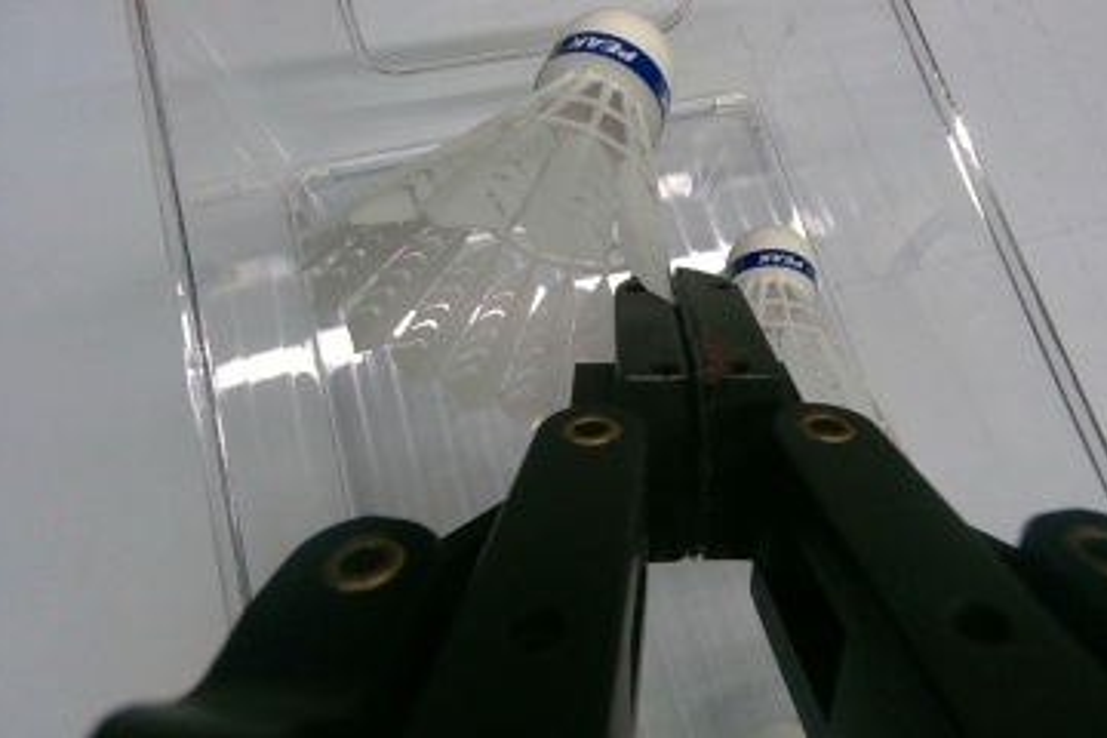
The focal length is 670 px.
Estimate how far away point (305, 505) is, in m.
0.18
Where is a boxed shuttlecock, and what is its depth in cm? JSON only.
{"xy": [533, 127], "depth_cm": 11.6}
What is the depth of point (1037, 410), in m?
0.21
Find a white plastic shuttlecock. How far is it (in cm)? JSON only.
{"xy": [502, 296], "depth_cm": 12.5}
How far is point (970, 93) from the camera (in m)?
0.24
